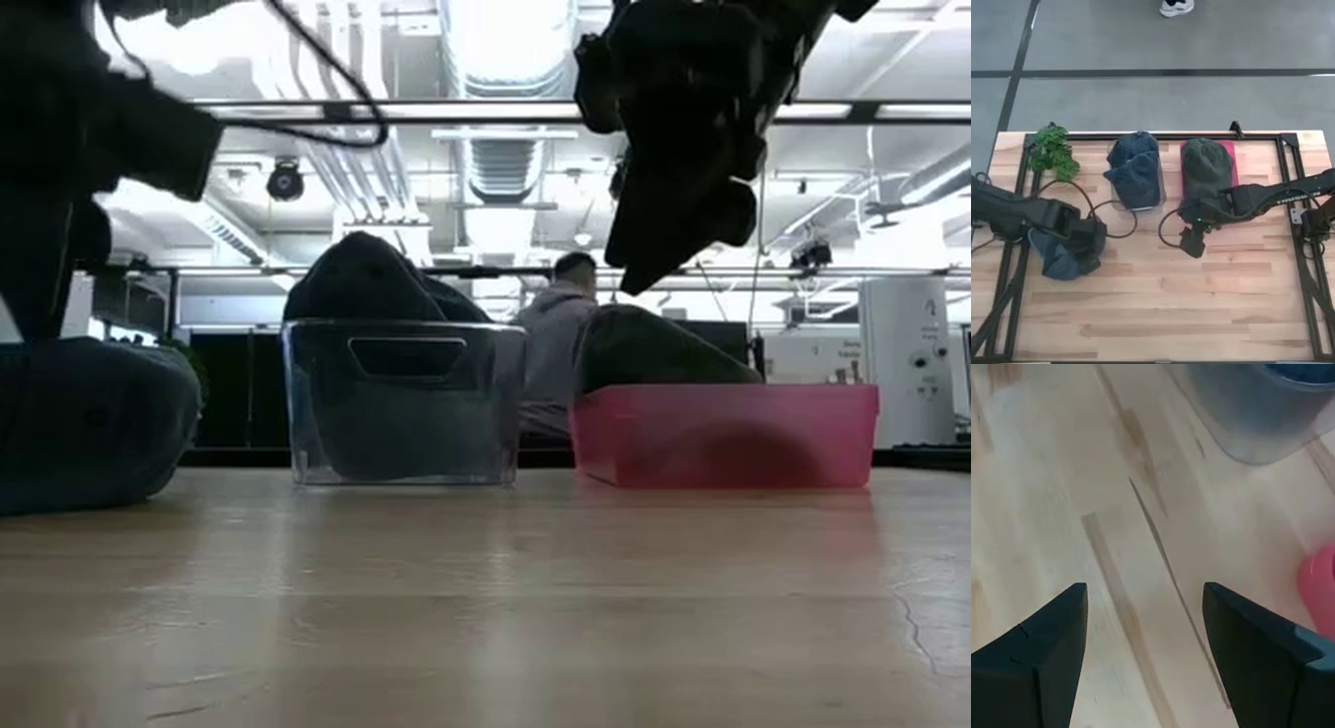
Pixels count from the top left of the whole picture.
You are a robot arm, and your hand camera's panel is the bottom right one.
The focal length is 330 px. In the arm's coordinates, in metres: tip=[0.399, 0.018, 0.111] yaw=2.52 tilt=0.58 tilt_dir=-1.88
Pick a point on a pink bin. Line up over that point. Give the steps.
Pink bin: at (1325, 592)
Going straight down, the gripper lands at: (1172, 605)
Gap right in the image ≈ 0.081 m
Gap up in the image ≈ 0.006 m
Image right, in the arm's axes = (cos(yaw), sin(yaw)) = (cos(2.52), sin(2.52)) = (-0.813, 0.582)
Image up, in the arm's axes = (-sin(yaw), cos(yaw)) = (-0.582, -0.813)
Move = gap right × image right + gap up × image up = 0.081 × (-0.813, 0.582) + 0.006 × (-0.582, -0.813) = (-0.069, 0.042) m
Target = tip + move = (0.399, 0.018) + (-0.069, 0.042) = (0.330, 0.060) m
Distance to move = √((-0.069)² + 0.042²) = 0.081 m
Lined up before the move (within 0.02 m)? 0.081 ≥ 0.02, so no
